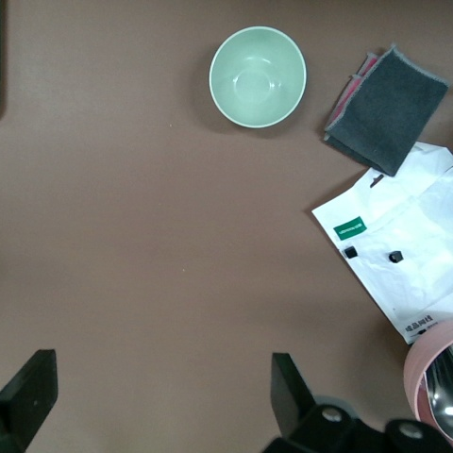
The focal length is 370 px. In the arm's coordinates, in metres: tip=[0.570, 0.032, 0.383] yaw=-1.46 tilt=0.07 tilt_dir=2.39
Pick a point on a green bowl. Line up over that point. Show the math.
Green bowl: at (259, 66)
Where the gripper would land: (194, 226)
Gap right in the picture ≈ 0.089 m
Gap up in the picture ≈ 0.222 m
Picture right, in the arm's axes = (cos(yaw), sin(yaw)) = (cos(-1.46), sin(-1.46)) = (0.111, -0.994)
Picture up, in the arm's axes = (-sin(yaw), cos(yaw)) = (0.994, 0.111)
Move = gap right × picture right + gap up × picture up = 0.089 × (0.111, -0.994) + 0.222 × (0.994, 0.111) = (0.231, -0.064) m
Goal = tip + move = (0.570, 0.032) + (0.231, -0.064) = (0.801, -0.032) m
Distance to move = √(0.231² + (-0.064)²) = 0.240 m
Lined up before the move (within 0.02 m)? 0.240 ≥ 0.02, so no
